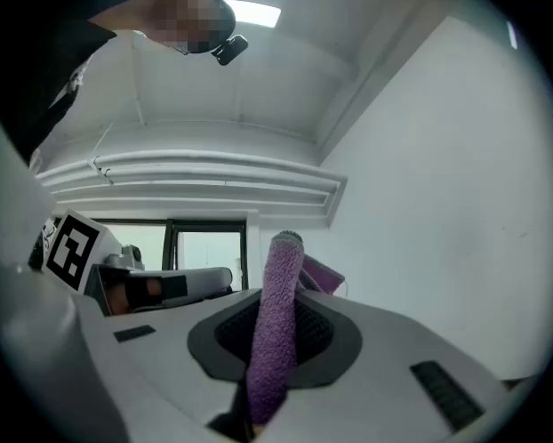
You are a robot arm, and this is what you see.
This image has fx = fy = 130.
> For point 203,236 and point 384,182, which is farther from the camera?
point 203,236
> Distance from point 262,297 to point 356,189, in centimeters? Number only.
139.3
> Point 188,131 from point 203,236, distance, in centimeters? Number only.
137.3
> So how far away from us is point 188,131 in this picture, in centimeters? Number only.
136.9
